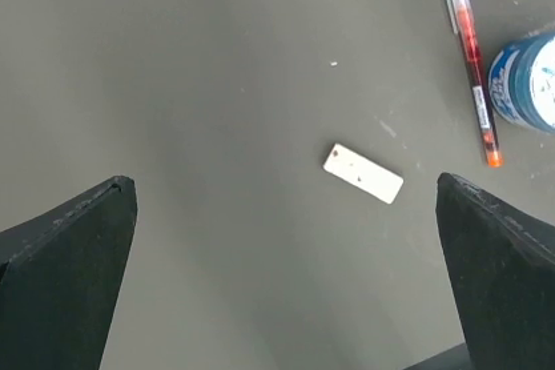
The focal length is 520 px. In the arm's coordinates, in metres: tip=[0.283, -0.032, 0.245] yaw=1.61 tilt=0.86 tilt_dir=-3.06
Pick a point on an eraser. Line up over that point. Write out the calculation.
Eraser: at (345, 163)
Spot straight below the gripper: (305, 142)
Gap right in the picture ~ 0.028 m
Gap up in the picture ~ -0.014 m
Picture right, in the arm's axes = (cos(yaw), sin(yaw)) = (cos(1.61), sin(1.61)) = (-0.039, 0.999)
Picture up, in the arm's axes = (-sin(yaw), cos(yaw)) = (-0.999, -0.039)
Move = gap right * picture right + gap up * picture up = 0.028 * (-0.039, 0.999) + (-0.014) * (-0.999, -0.039) = (0.013, 0.029) m
Goal = tip + move = (0.283, -0.032) + (0.013, 0.029) = (0.296, -0.003) m
Length of the move = sqrt(0.013**2 + 0.029**2) = 0.032 m
Lined up before moving (within 0.02 m)? 0.032 >= 0.02, so no
